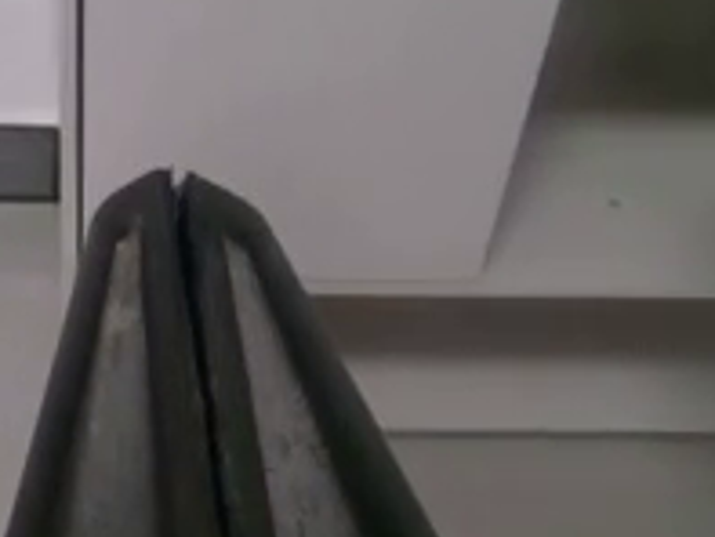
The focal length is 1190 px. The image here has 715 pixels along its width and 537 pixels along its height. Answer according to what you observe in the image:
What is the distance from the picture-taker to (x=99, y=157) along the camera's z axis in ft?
1.934

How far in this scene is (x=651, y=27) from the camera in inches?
35.57

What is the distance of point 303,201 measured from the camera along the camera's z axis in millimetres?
637

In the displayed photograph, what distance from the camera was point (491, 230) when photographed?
29.48 inches

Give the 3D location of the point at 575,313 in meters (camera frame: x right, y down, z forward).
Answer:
(0.140, 0.031, 0.850)

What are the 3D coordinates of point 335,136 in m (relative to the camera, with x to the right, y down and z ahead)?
(-0.014, -0.068, 0.615)

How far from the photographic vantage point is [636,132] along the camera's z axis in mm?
838

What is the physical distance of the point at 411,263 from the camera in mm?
684

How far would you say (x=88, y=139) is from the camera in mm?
581

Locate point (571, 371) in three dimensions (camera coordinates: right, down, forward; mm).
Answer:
(136, 69, 838)

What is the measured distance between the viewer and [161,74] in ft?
1.860

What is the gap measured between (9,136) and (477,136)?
0.376m

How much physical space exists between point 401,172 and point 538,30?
0.323 feet

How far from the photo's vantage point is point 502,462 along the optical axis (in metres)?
0.798

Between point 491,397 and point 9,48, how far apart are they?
40.9cm
